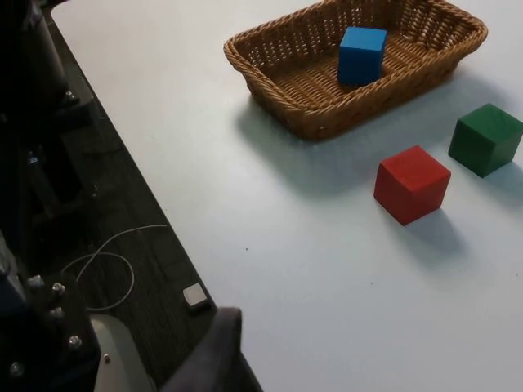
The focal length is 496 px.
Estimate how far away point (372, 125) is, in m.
0.605
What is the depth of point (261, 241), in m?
0.494
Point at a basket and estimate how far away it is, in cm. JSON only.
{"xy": [311, 114], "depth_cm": 52.7}
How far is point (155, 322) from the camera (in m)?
1.253
